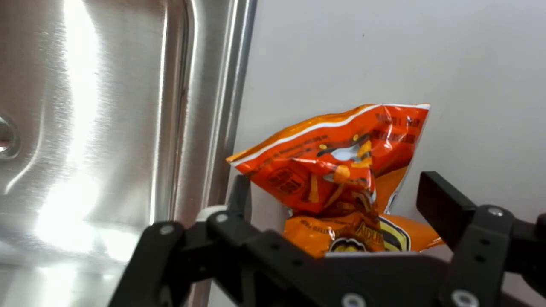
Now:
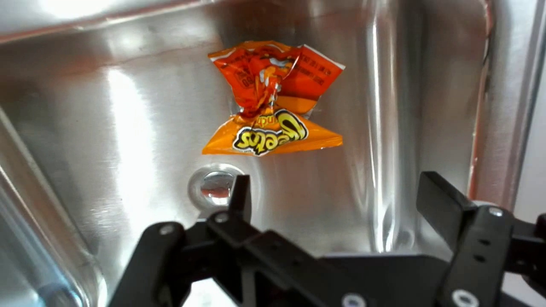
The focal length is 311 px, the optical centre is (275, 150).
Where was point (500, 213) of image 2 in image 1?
on the gripper
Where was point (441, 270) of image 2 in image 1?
on the gripper
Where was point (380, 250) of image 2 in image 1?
hidden
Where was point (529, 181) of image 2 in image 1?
hidden
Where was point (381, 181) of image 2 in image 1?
[157, 180]
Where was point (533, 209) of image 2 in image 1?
hidden
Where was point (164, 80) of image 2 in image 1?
out of view
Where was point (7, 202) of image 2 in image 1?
out of view
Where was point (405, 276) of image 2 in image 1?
on the gripper
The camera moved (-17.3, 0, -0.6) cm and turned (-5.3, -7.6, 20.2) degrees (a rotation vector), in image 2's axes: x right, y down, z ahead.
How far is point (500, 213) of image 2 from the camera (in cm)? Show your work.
Match in image 1: it moves with the camera, so can't triangulate
Depth by eye ≈ 10.9 cm
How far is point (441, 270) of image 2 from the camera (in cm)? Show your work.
Match in image 1: it moves with the camera, so can't triangulate
Depth by eye ≈ 8.7 cm
